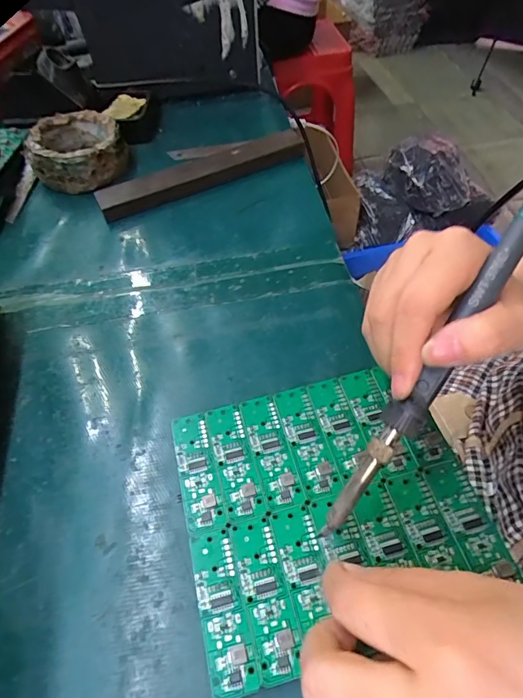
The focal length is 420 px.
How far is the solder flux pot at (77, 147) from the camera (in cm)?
42.0
